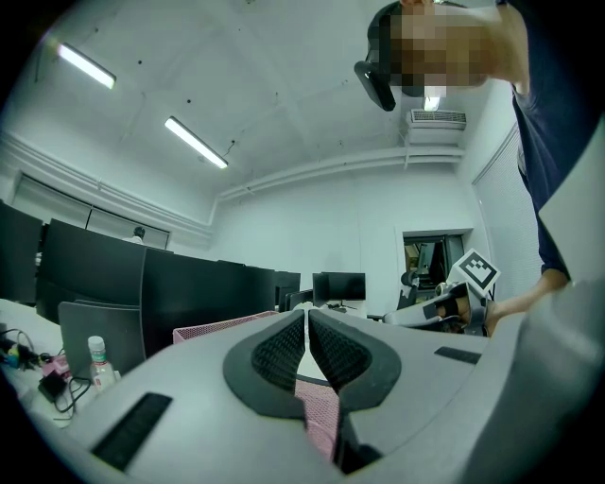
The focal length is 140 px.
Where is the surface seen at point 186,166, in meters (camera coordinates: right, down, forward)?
(-2.498, -1.605, 2.348)

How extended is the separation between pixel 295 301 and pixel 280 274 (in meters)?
0.307

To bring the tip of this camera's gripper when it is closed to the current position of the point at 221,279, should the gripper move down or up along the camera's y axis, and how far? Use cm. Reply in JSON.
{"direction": "down", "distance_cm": 6.7}

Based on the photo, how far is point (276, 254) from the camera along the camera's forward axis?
2.501 metres

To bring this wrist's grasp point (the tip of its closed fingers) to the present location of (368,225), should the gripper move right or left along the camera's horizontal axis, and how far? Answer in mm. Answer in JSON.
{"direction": "right", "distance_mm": 956}

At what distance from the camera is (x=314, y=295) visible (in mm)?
1163

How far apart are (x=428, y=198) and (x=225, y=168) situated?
382.4 cm

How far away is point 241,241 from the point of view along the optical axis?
9.579ft

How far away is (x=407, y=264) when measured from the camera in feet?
9.111

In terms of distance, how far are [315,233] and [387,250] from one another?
111.7 cm

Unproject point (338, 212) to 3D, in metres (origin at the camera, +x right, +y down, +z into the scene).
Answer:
(0.575, -0.476, 2.248)

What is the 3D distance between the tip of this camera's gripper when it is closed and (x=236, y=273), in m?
0.438

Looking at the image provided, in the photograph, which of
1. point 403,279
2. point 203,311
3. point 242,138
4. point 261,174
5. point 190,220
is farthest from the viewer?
point 261,174

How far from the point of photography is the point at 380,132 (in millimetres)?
1885

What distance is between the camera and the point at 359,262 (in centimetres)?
192.4

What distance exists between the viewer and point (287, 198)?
2.733m

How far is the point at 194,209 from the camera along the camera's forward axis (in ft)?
8.889

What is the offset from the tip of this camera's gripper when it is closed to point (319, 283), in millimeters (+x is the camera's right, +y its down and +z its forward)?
(152, 348, 1230)

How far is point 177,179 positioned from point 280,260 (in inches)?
107.05

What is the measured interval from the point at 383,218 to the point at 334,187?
100.1 centimetres

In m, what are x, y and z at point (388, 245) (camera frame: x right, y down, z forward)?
(1.178, 0.052, 1.819)

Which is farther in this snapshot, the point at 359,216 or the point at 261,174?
the point at 261,174

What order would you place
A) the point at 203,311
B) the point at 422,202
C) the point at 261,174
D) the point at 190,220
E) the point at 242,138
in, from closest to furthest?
the point at 203,311 → the point at 422,202 → the point at 242,138 → the point at 190,220 → the point at 261,174

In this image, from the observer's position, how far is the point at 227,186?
316.9 cm

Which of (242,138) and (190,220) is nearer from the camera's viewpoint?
(242,138)

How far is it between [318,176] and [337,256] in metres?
1.591

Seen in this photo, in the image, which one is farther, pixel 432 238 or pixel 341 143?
pixel 341 143
